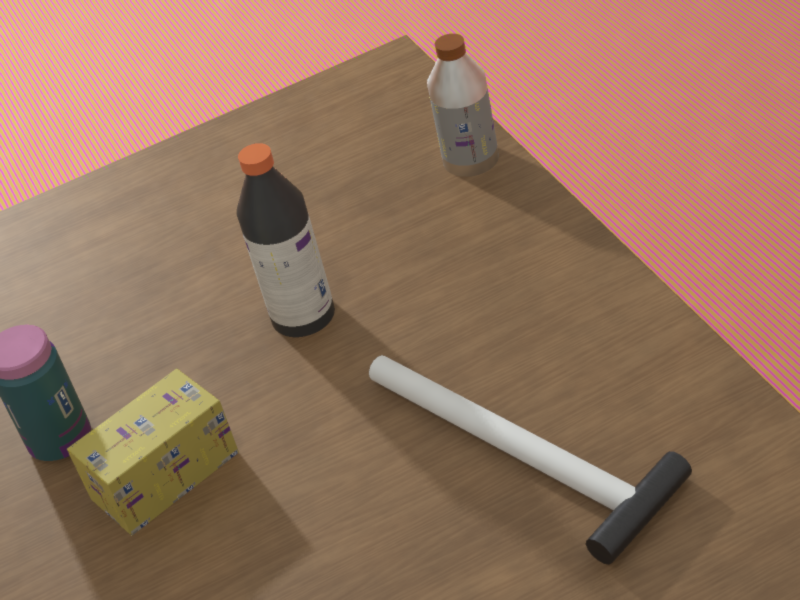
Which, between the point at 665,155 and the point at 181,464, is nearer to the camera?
the point at 181,464

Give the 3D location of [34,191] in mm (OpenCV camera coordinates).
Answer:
(-674, -200, 2872)

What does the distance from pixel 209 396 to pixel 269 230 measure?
16.3 centimetres

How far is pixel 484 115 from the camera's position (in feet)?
5.254

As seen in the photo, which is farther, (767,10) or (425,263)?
(767,10)

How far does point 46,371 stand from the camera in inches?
54.14

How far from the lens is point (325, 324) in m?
1.510

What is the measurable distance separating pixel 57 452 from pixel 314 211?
1.277ft

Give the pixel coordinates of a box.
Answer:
(154, 450)

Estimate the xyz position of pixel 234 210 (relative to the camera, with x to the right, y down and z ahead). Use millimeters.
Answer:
(-178, -96, 1671)

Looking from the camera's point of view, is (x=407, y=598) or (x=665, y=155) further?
(x=665, y=155)

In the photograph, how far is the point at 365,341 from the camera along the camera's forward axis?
1486mm

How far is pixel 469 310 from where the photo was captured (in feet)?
4.894

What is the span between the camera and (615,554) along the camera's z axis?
4.050ft

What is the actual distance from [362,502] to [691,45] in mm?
1726

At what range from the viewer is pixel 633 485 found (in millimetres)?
1301

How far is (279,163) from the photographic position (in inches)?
67.64

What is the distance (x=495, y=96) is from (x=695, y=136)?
38.9 centimetres
